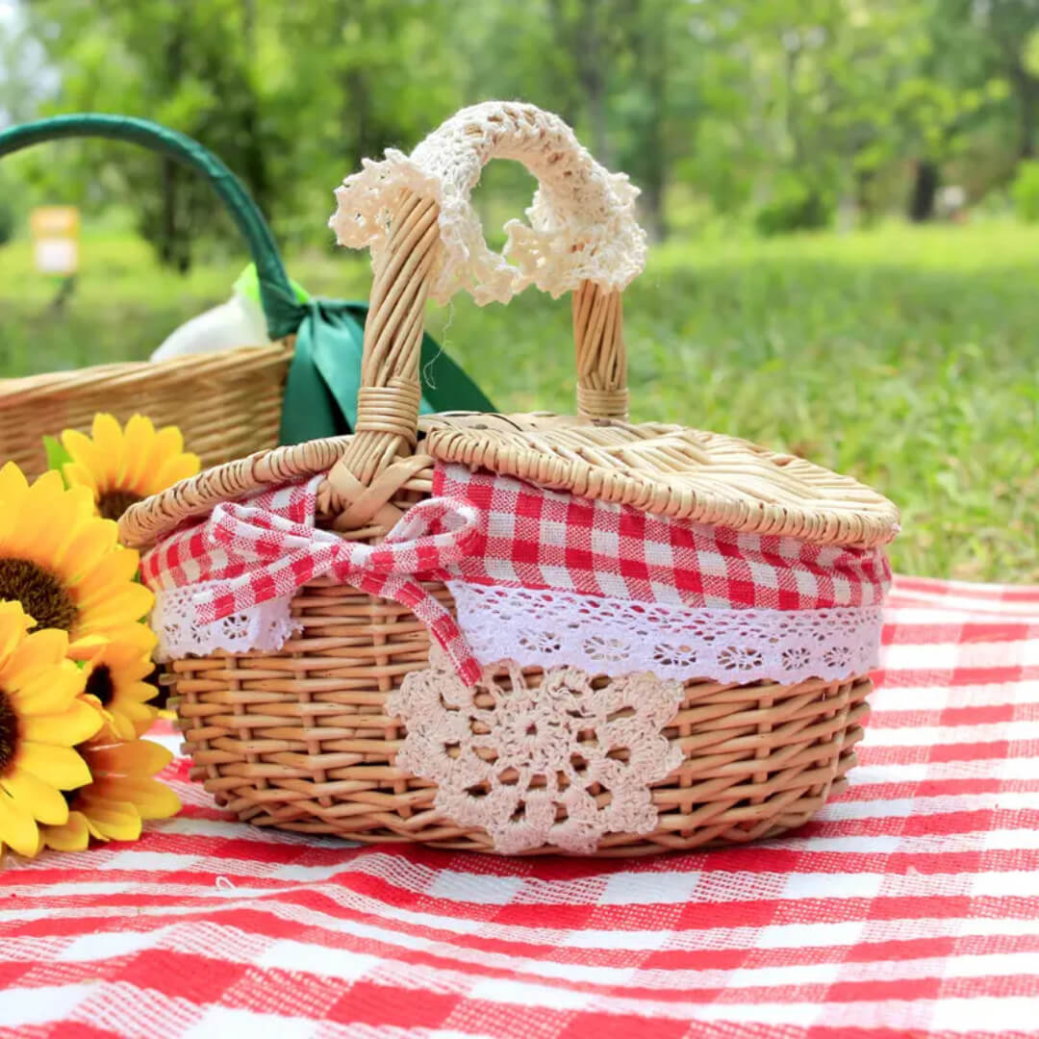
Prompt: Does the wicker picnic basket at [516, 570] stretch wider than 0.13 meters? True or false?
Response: true

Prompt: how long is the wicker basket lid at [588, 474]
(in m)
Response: 0.313 meters

